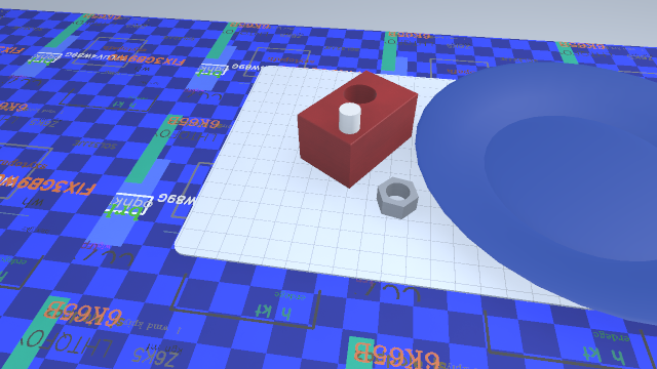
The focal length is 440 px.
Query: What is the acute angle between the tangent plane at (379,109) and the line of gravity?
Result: Roughly 90 deg
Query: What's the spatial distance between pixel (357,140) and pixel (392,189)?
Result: Roughly 4.5 centimetres
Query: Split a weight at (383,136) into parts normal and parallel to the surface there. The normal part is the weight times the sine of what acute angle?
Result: Roughly 0 deg
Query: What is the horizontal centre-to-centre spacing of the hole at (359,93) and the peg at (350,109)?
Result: Roughly 4.2 centimetres
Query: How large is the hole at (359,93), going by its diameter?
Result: Roughly 2.6 centimetres
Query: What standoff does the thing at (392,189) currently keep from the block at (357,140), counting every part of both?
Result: Roughly 2.1 centimetres
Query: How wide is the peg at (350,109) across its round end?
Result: Roughly 1.5 centimetres
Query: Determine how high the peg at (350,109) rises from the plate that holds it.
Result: Roughly 1.6 centimetres
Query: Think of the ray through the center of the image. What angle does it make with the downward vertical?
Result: Roughly 44 deg
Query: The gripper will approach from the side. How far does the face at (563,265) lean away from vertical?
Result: Roughly 68 deg
